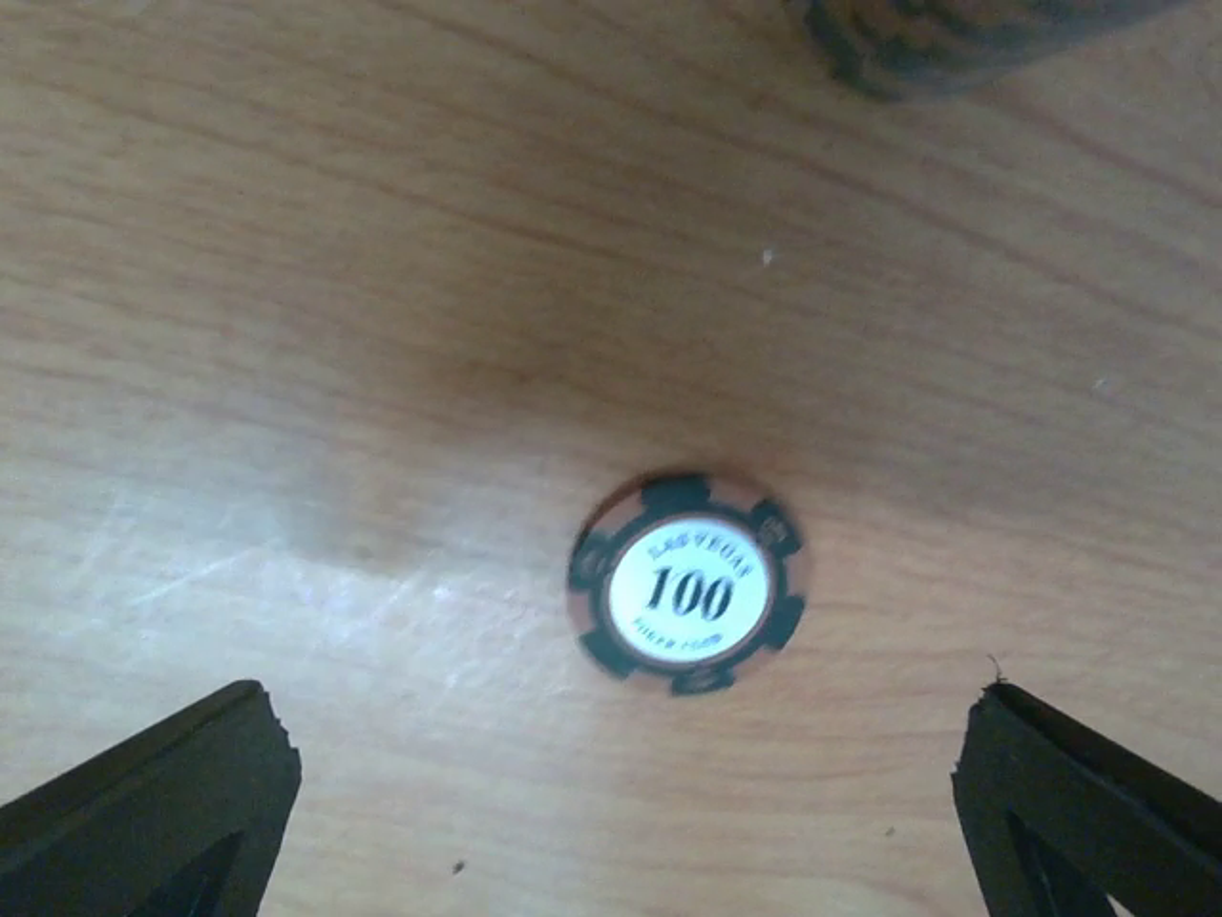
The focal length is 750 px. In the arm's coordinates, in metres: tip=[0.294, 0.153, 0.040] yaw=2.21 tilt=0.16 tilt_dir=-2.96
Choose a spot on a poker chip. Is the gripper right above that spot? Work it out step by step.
Poker chip: pixel (690, 568)
Going straight down, the gripper lands at: (609, 611)
Offset right in the picture ≈ 0.013 m
Offset up in the picture ≈ 0.007 m
Picture right, in the arm's axes = (cos(yaw), sin(yaw)) = (cos(2.21), sin(2.21)) = (-0.597, 0.803)
Picture up, in the arm's axes = (-sin(yaw), cos(yaw)) = (-0.803, -0.597)
Move = offset right * picture right + offset up * picture up = 0.013 * (-0.597, 0.803) + 0.007 * (-0.803, -0.597) = (-0.013, 0.006) m
New position = tip + move = (0.294, 0.153) + (-0.013, 0.006) = (0.281, 0.159) m
Distance to move = sqrt((-0.013)^2 + 0.006^2) = 0.014 m
Lined up (within 0.02 m)? 0.014 < 0.02, so yes
